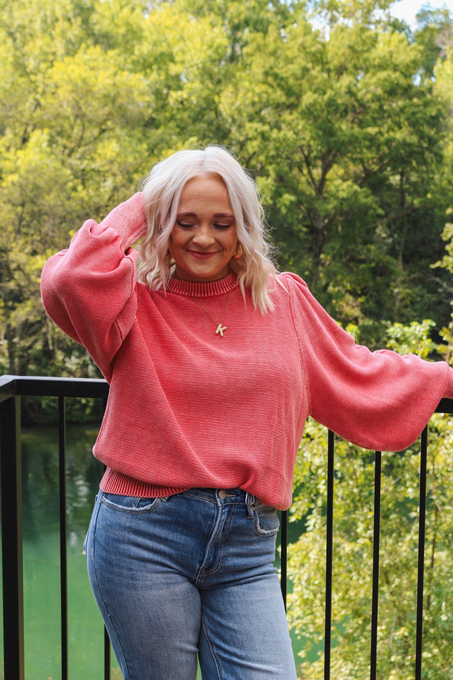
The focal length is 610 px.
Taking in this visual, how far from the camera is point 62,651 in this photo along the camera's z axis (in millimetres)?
1591

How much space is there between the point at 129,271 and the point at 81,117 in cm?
1167

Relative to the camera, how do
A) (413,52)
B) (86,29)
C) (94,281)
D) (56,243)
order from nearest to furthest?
(94,281) → (56,243) → (413,52) → (86,29)

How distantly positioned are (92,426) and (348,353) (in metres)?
13.7

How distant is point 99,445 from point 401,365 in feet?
2.42

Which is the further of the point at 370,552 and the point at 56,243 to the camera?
the point at 56,243

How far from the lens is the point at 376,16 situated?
14.6 meters

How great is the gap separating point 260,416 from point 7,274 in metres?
11.2

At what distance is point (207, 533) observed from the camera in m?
1.15

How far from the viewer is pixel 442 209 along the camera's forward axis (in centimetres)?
1366

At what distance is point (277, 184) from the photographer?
43.8ft

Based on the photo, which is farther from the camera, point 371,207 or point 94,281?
point 371,207

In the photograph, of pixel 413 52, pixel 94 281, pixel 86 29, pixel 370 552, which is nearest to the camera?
pixel 94 281

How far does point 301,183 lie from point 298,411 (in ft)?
42.8

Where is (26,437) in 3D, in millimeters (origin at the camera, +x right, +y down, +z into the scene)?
(-4466, 2185, 13539)

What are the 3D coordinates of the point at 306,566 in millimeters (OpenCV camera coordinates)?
(813, 2295, 6129)

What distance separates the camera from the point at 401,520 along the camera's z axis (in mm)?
6789

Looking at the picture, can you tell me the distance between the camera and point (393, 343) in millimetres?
6078

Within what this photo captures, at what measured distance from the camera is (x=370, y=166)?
1387 centimetres

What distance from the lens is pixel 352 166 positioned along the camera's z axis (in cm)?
1428

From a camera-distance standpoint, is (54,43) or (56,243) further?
(54,43)

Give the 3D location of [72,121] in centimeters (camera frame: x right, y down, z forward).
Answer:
(-298, -423, 1173)

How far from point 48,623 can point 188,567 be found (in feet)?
25.1
